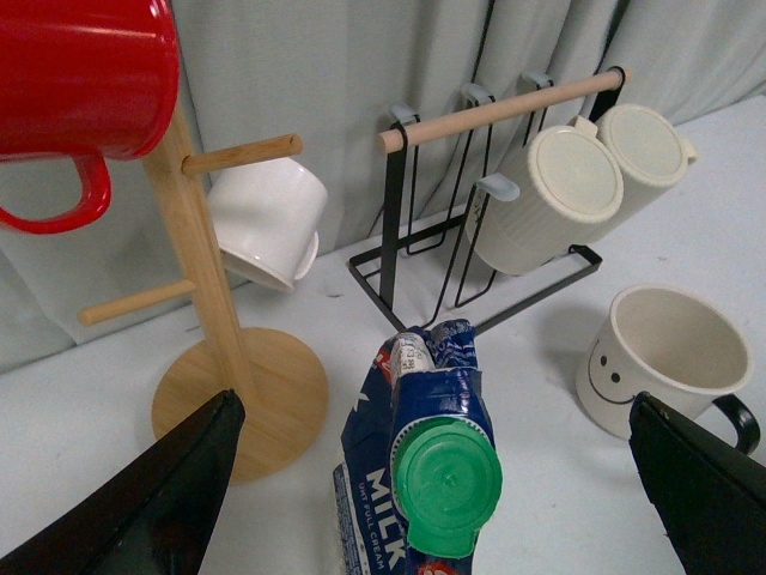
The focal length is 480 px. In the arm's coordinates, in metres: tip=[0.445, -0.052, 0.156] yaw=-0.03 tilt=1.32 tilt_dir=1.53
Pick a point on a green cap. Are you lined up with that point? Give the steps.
Green cap: pixel (445, 479)
Spot straight below the gripper: (408, 475)
Gap right in the image ≈ 0.010 m
Gap up in the image ≈ 0.000 m
Image right, in the arm's axes = (cos(yaw), sin(yaw)) = (cos(-0.03), sin(-0.03)) = (1.000, -0.030)
Image up, in the arm's axes = (-sin(yaw), cos(yaw)) = (0.030, 1.000)
Move = gap right × image right + gap up × image up = 0.010 × (1.000, -0.030) + 0.000 × (0.030, 1.000) = (0.010, 0.000) m
Target = tip + move = (0.445, -0.052) + (0.010, 0.000) = (0.455, -0.052) m
Distance to move = √(0.010² + 0.000²) = 0.010 m
Lined up (within 0.02 m)? 0.010 < 0.02, so yes
